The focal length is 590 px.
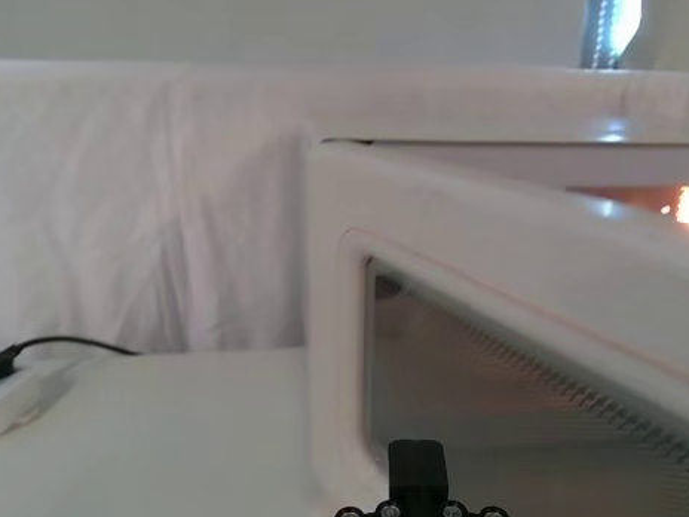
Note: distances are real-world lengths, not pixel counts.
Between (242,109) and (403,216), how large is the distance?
1.384 ft

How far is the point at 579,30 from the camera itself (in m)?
0.896

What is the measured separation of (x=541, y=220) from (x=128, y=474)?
383 millimetres

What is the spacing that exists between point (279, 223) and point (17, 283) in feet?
0.977

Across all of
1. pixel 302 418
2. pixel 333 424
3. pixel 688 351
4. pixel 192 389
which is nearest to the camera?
pixel 688 351

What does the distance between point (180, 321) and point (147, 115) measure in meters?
0.239

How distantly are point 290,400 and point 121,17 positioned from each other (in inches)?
23.15

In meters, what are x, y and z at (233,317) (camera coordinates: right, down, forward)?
(-0.132, 0.070, 0.718)

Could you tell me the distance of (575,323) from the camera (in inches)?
7.63

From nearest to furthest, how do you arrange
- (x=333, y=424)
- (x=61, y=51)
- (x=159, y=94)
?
(x=333, y=424) < (x=159, y=94) < (x=61, y=51)

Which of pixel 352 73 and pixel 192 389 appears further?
pixel 352 73

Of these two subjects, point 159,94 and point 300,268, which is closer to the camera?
point 159,94

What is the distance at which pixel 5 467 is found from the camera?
0.464 m

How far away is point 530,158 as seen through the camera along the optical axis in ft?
1.157

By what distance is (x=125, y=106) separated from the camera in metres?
0.637

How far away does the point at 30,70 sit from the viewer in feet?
2.052

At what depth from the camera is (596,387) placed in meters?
0.196

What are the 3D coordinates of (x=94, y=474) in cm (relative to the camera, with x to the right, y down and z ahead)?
(-18.7, 16.2, 45.4)

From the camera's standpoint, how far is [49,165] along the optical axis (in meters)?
0.646

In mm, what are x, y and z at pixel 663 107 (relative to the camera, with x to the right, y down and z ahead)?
(393, -186, 697)

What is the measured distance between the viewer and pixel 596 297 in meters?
0.185

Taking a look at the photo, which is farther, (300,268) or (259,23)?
(259,23)

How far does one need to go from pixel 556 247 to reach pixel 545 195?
1.11 inches
